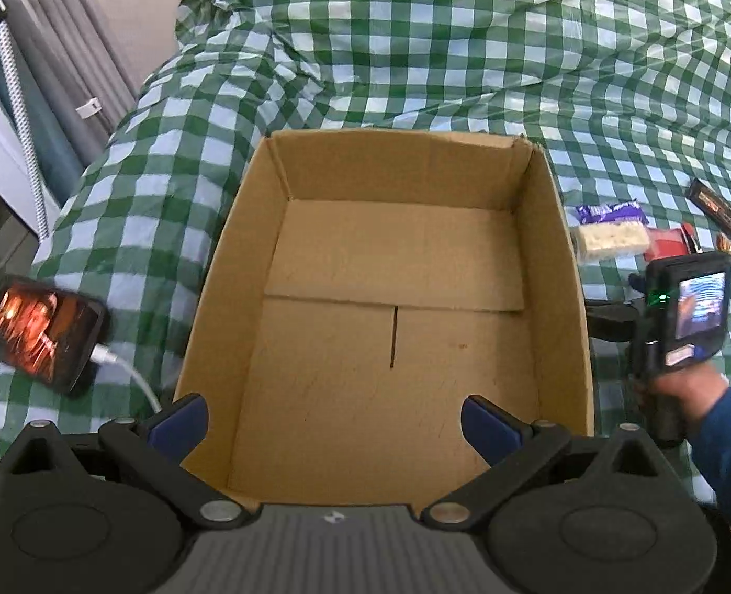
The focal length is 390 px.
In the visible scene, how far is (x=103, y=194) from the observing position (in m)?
0.29

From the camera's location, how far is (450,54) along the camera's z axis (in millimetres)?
495

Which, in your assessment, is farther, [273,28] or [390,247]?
[273,28]

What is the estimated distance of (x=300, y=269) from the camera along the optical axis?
397 millimetres

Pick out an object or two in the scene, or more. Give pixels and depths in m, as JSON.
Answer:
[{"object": "cardboard box", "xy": [395, 289], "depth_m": 0.380}, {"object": "checked cloth", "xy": [452, 59], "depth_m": 0.500}]

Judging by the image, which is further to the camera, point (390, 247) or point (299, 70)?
point (299, 70)

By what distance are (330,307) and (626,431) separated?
1.027 feet

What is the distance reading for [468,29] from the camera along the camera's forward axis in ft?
1.51

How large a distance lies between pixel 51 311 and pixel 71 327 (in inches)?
1.23

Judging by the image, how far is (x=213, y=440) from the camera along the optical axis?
27.7 cm

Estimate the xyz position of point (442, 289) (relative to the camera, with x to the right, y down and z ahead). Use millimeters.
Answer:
(76, -8, 376)

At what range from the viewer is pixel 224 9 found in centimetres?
44.6

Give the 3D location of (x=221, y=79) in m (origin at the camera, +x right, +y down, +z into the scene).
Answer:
(-0.171, -0.268, 0.399)

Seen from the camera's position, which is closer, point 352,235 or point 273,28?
point 352,235

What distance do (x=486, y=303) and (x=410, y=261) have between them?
0.290ft

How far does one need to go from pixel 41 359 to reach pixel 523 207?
45.1 centimetres

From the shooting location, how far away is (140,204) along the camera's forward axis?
0.965 ft

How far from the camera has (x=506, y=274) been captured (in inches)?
14.83
